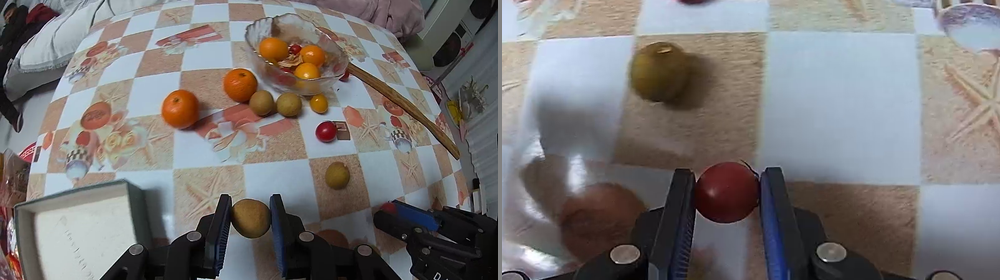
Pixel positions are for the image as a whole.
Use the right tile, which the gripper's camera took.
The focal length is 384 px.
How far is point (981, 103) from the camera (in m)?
0.13
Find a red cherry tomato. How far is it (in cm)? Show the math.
Pixel: (727, 193)
Edges: (726, 161), (726, 223)
Span in the image = 223 − 161 = 62 px
Real span ≈ 2.0 cm
Distance = focal length × real span / span in the image = 384 × 2.0 / 62 = 12.4 cm
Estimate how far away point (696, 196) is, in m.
0.12
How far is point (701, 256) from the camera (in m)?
0.14
